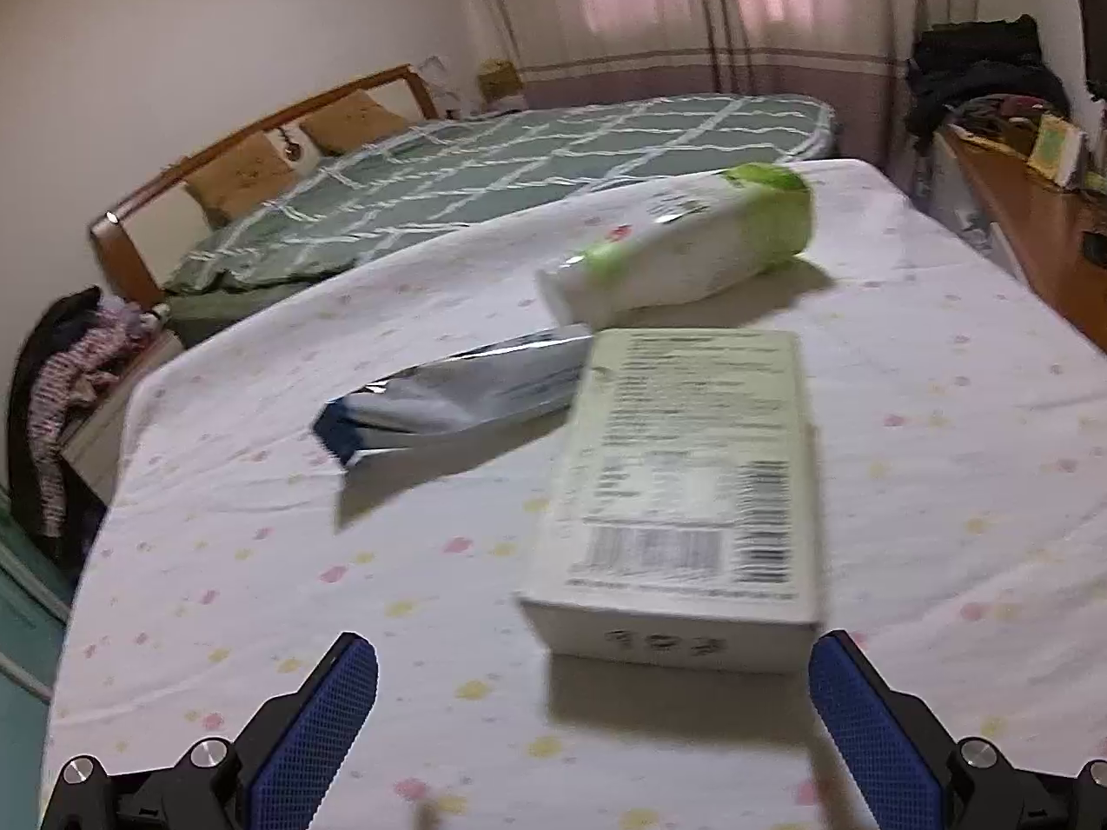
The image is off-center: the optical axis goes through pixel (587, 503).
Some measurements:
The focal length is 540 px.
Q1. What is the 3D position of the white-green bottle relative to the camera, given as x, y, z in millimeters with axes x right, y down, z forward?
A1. (47, -112, 224)

